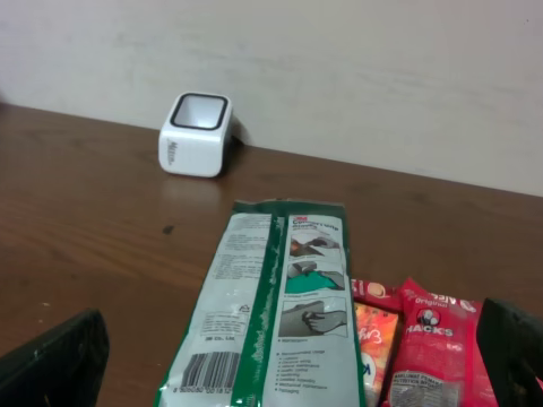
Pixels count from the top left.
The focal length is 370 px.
Prompt: hey which is further back, point <1, 213> or point <196, 183>
[a] point <196, 183>
[b] point <1, 213>
Response: [a]

Prompt: I need the depth offset of point <169, 161> relative to point <167, 306>, please.
[a] 11 cm
[b] 35 cm
[c] 20 cm
Response: [c]

Prompt: Point <216, 144> nearer to the lens than point <316, 254>?
[a] Yes
[b] No
Response: [b]

Prompt: i need the depth for point <35, 320>
[a] 30 cm
[b] 13 cm
Response: [a]

Prompt: Please estimate how far point <316, 254> lies from point <196, 183>.
[a] 23 cm
[b] 35 cm
Response: [a]

